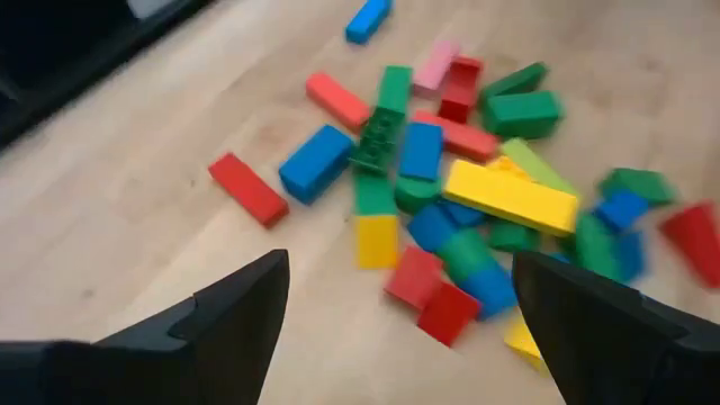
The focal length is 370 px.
Moving sideways at a steady speed, the green block at pixel (521, 116) would exit the picture slowest by heading which way, right or left? left
Which direction, left or right from the camera's perspective, does the blue block at pixel (313, 167) travel if someone pushes it directly away from the green block at pixel (521, 116)? left
When pixel columns are numbered from the right, which object has the smaller column index, the blue block at pixel (313, 167) or the small red block at pixel (451, 309)? the small red block
Measuring in pixels up from the bottom edge of the photo, is the green block at pixel (521, 116) at a lesser height than the long red block at pixel (245, 187)? no
